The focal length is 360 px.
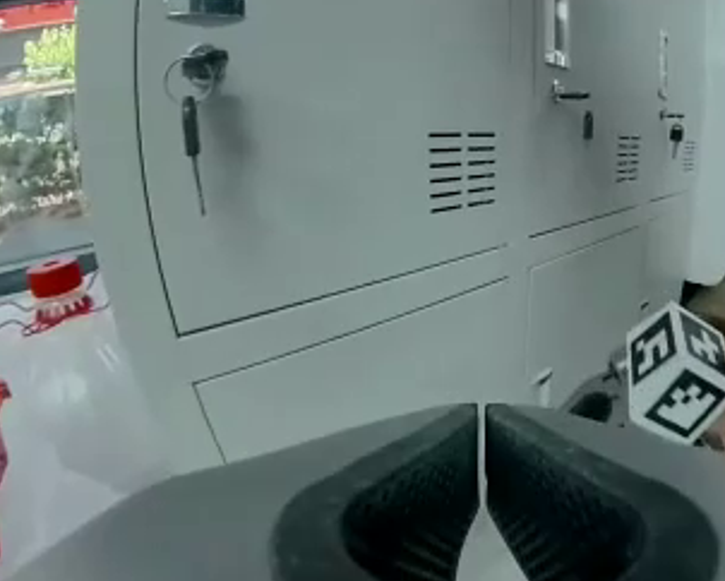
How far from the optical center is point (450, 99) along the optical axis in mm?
237

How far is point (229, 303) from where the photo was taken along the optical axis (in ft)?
0.736

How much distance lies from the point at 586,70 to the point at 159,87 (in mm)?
383

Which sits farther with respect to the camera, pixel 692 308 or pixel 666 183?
pixel 692 308

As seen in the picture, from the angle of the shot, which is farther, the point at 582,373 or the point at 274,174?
the point at 582,373

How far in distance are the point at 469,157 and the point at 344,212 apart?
0.365ft

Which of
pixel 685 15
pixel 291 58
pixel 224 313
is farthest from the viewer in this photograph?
pixel 685 15

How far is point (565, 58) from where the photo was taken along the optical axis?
269 mm

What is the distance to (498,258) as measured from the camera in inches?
12.26

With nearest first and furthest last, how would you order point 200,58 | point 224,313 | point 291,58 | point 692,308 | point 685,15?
point 200,58 → point 291,58 → point 224,313 → point 685,15 → point 692,308

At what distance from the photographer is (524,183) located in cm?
29.8

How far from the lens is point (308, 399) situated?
0.271 m

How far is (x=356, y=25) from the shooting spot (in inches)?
7.58

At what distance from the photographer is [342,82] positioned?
0.670ft

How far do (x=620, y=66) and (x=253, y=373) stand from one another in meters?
0.502

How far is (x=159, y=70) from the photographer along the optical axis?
164 mm

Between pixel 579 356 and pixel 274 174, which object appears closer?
pixel 274 174

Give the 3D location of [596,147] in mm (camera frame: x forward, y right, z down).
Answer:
(333, 263, -162)

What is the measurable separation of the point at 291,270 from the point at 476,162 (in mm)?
163

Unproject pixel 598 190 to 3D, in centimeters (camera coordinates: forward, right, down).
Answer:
(35.9, 28.0, -11.6)

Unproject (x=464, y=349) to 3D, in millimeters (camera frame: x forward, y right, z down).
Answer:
(329, 92, 56)

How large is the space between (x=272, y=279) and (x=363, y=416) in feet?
0.456

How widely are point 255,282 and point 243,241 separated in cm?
2.6
